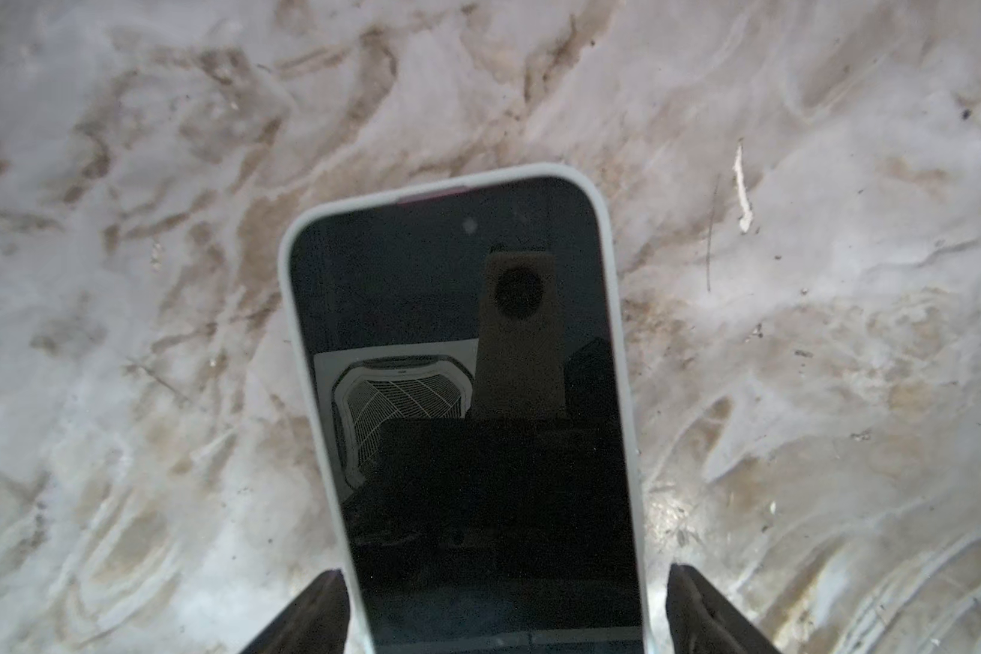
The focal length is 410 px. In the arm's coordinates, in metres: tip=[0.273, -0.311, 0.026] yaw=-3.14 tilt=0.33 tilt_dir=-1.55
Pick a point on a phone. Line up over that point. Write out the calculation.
Phone: at (471, 423)
Spot straight below the gripper: (506, 576)
Gap right in the image ≈ -0.008 m
Gap up in the image ≈ 0.037 m
Image right, in the arm's axes = (cos(yaw), sin(yaw)) = (cos(-3.14), sin(-3.14)) = (-1.000, -0.002)
Image up, in the arm's axes = (-sin(yaw), cos(yaw)) = (0.002, -1.000)
Move = gap right × image right + gap up × image up = -0.008 × (-1.000, -0.002) + 0.037 × (0.002, -1.000) = (0.008, -0.037) m
New position = tip + move = (0.273, -0.311) + (0.008, -0.037) = (0.281, -0.348) m
Distance to move = √(0.008² + (-0.037)²) = 0.038 m
Lined up to begin with (within 0.02 m)? 0.038 ≥ 0.02, so no
